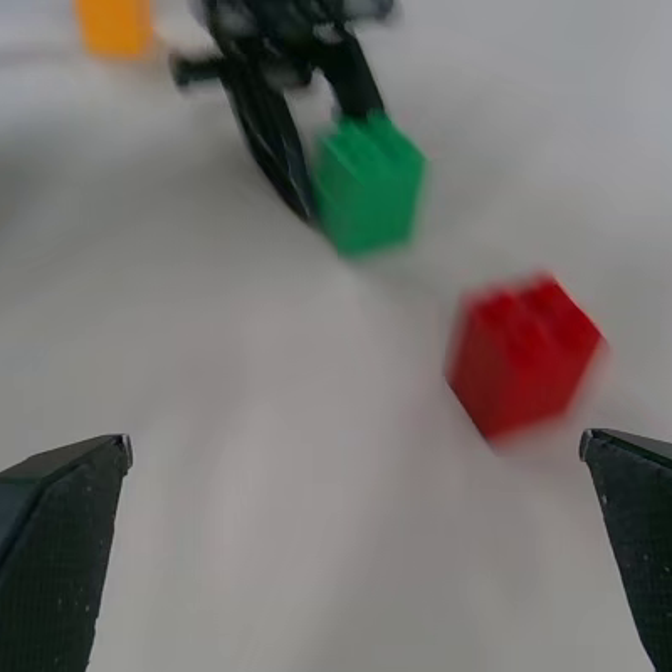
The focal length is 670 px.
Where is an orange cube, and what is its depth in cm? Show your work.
Pixel: (111, 26)
Edge pixels: (79, 30), (152, 30)
Size in the image = 152 − 79 = 73 px
True size ≈ 3.6 cm
Depth = focal length × true size ÷ size in the image = 670 × 3.6 ÷ 73 = 33.0 cm
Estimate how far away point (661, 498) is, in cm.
8.2
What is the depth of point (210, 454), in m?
0.21
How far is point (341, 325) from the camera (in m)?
0.24
